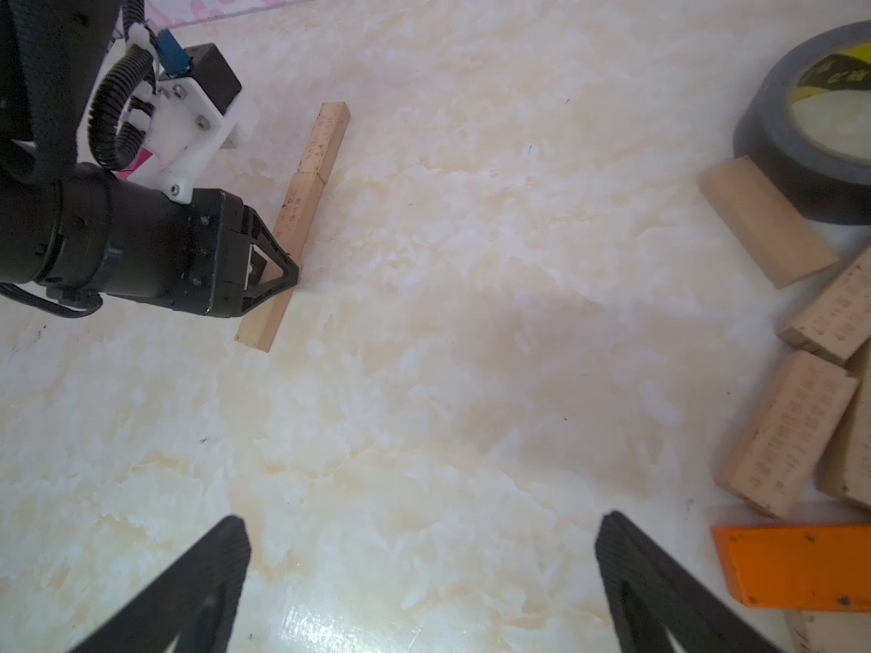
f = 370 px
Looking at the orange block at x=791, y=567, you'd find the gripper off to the left in this shot.
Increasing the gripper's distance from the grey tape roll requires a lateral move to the left.
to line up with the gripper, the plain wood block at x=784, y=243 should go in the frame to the left.
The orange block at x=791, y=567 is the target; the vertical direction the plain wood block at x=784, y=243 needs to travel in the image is down.
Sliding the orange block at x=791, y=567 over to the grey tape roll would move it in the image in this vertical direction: up.
